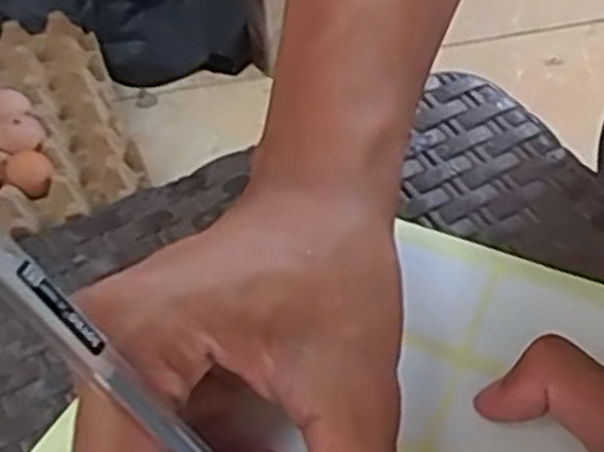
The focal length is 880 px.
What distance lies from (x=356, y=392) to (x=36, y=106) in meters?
0.78

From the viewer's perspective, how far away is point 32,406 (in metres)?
0.27

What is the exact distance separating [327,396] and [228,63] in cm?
91.5

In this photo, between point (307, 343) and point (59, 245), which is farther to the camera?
point (59, 245)

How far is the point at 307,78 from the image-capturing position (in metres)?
0.27

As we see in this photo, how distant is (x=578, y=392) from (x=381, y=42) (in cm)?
12.1

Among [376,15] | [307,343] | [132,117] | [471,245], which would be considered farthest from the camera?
[132,117]

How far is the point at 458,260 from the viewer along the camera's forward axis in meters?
0.30

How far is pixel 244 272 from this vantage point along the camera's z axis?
0.22m

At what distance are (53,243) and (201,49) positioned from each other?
820 millimetres

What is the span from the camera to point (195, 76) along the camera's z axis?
1082 millimetres

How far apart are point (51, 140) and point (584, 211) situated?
0.68m

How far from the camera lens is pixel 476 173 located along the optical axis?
330 millimetres

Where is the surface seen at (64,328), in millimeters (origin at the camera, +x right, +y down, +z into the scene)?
(-48, 21, 184)

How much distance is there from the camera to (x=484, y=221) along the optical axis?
0.32 meters

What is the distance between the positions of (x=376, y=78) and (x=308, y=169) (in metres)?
0.04

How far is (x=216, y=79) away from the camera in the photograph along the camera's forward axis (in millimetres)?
1075

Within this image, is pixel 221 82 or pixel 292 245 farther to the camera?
pixel 221 82

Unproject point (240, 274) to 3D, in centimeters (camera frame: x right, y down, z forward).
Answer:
(-1.5, 1.2, 22.0)

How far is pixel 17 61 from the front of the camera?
3.196 ft

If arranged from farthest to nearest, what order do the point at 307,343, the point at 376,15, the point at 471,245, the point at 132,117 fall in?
the point at 132,117
the point at 471,245
the point at 376,15
the point at 307,343

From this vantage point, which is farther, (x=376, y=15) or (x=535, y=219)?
(x=535, y=219)

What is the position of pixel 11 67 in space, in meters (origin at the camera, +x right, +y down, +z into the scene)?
(-0.302, -0.166, 0.973)
